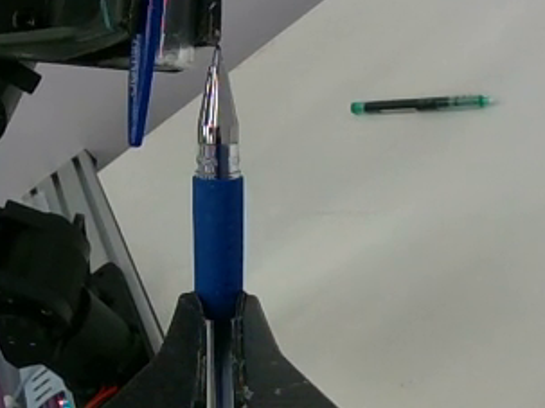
Is the spot at 123,221 at less than 1300 millimeters from the camera?
(A) No
(B) Yes
Answer: (B) Yes
Is the spot at 205,302 or is the spot at 348,35 the farther one from the camera?
(A) the spot at 348,35
(B) the spot at 205,302
Answer: (A) the spot at 348,35
Please report the distance between the lens and the spot at 114,15.
(A) 238 millimeters
(B) 127 millimeters
(C) 444 millimeters
Answer: (B) 127 millimeters
